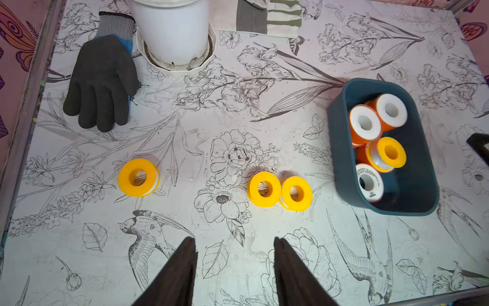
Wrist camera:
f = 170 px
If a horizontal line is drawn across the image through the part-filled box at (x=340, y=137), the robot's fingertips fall below it.
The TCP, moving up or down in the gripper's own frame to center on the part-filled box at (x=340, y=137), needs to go 43 mm down.
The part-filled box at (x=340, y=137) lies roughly 320 mm from the fingertips.
